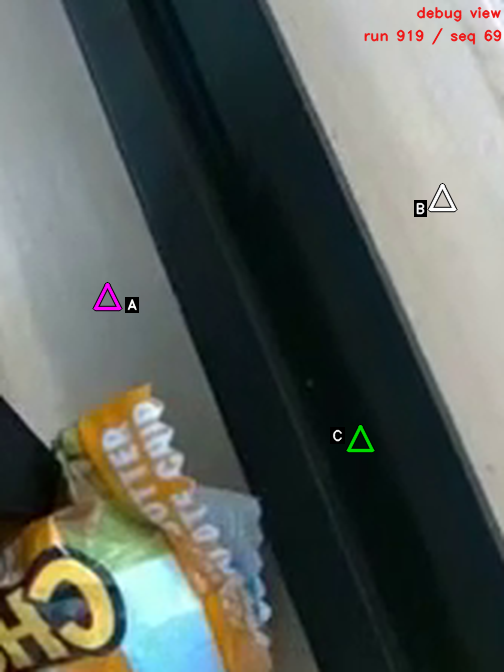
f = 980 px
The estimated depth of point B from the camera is 11.8 centimeters.
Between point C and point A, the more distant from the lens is point A.
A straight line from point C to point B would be 3.8 centimeters long.
